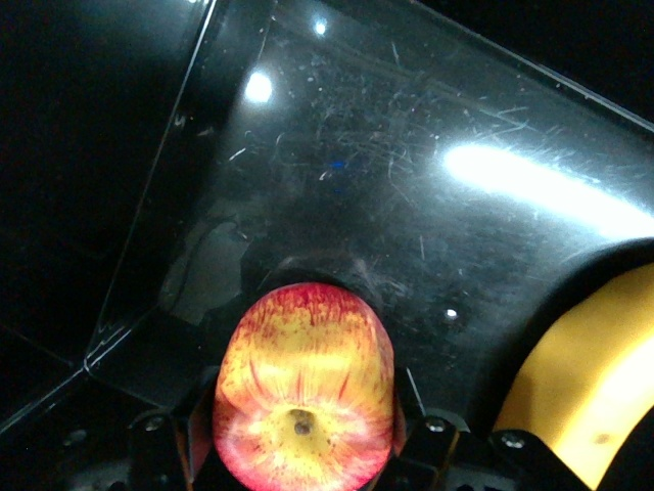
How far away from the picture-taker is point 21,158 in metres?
0.11

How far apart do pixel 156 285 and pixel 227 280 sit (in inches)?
1.36

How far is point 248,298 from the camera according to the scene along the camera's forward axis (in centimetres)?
18.6

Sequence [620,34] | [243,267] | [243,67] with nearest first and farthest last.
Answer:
[620,34], [243,67], [243,267]

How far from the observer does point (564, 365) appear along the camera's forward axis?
0.16 m

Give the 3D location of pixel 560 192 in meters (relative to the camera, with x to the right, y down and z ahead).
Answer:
(0.098, -0.024, 0.167)

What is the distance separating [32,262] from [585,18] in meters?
0.19

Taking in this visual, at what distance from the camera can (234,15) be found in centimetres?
15.7

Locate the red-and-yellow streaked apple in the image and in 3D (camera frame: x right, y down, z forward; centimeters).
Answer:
(304,363), at (-0.8, 3.6, 12.6)

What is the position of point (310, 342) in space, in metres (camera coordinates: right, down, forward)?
(-0.007, 0.030, 0.130)

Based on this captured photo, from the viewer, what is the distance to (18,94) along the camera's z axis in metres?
0.10

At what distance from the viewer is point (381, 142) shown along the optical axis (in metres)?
0.17

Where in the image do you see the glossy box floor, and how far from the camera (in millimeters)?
(388, 173), 169 millimeters

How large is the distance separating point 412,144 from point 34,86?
128 mm

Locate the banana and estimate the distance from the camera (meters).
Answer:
[572,389], 0.152 meters

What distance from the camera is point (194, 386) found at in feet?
0.46

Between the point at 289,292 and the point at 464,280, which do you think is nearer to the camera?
the point at 289,292

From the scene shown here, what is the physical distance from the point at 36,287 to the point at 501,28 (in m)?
0.19

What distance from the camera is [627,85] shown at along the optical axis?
0.14 meters

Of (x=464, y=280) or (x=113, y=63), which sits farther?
(x=464, y=280)
